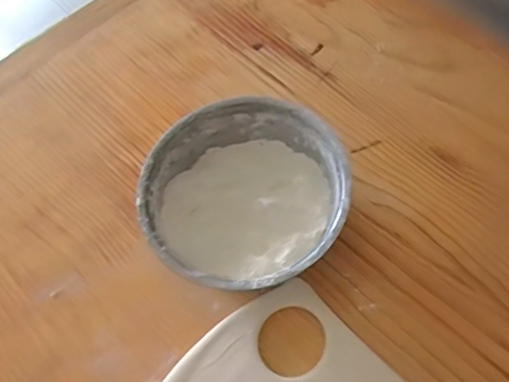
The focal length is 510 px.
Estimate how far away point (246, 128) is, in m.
0.53
